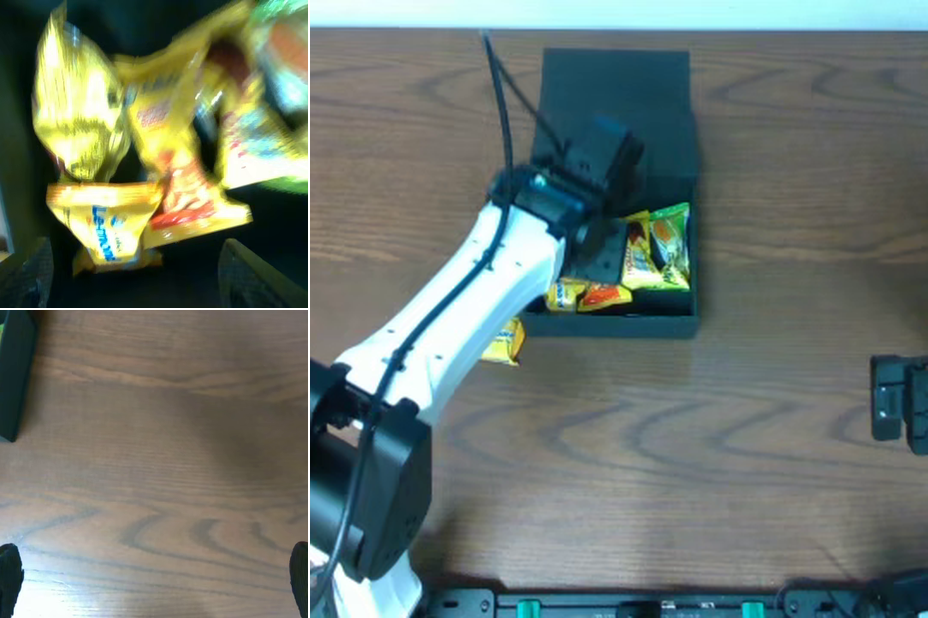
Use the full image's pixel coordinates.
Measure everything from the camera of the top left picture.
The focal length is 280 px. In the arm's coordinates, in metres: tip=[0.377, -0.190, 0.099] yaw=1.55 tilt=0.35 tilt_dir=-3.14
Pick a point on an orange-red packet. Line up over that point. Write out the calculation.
Orange-red packet: pixel (181, 192)
Where the gripper would land: (133, 199)
Offset right in the image ≈ 0.027 m
Offset up in the image ≈ 0.006 m
Image right, in the arm's axes = (cos(yaw), sin(yaw)) = (cos(1.55), sin(1.55)) = (0.021, 1.000)
Image up, in the arm's axes = (-sin(yaw), cos(yaw)) = (-1.000, 0.021)
Move = offset right * image right + offset up * image up = 0.027 * (0.021, 1.000) + 0.006 * (-1.000, 0.021) = (-0.005, 0.027) m
Target = tip + move = (0.377, -0.190) + (-0.005, 0.027) = (0.372, -0.163) m
Distance to move = sqrt((-0.005)^2 + 0.027^2) = 0.027 m
Already lined up (within 0.02 m)? 0.027 >= 0.02, so no
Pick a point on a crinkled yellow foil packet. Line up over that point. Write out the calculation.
Crinkled yellow foil packet: pixel (78, 111)
Where the gripper would land: (133, 199)
Offset right in the image ≈ -0.033 m
Offset up in the image ≈ 0.050 m
Image right, in the arm's axes = (cos(yaw), sin(yaw)) = (cos(1.55), sin(1.55)) = (0.021, 1.000)
Image up, in the arm's axes = (-sin(yaw), cos(yaw)) = (-1.000, 0.021)
Move = offset right * image right + offset up * image up = -0.033 * (0.021, 1.000) + 0.050 * (-1.000, 0.021) = (-0.051, -0.032) m
Target = tip + move = (0.377, -0.190) + (-0.051, -0.032) = (0.326, -0.222) m
Distance to move = sqrt((-0.051)^2 + (-0.032)^2) = 0.060 m
Already lined up (within 0.02 m)? 0.060 >= 0.02, so no
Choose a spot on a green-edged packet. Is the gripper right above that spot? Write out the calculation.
Green-edged packet: pixel (299, 111)
Where the gripper would land: (133, 199)
Offset right in the image ≈ 0.103 m
Offset up in the image ≈ 0.052 m
Image right, in the arm's axes = (cos(yaw), sin(yaw)) = (cos(1.55), sin(1.55)) = (0.021, 1.000)
Image up, in the arm's axes = (-sin(yaw), cos(yaw)) = (-1.000, 0.021)
Move = offset right * image right + offset up * image up = 0.103 * (0.021, 1.000) + 0.052 * (-1.000, 0.021) = (-0.050, 0.104) m
Target = tip + move = (0.377, -0.190) + (-0.050, 0.104) = (0.327, -0.086) m
Distance to move = sqrt((-0.050)^2 + 0.104^2) = 0.115 m
Lined up (within 0.02 m)? 0.115 >= 0.02, so no
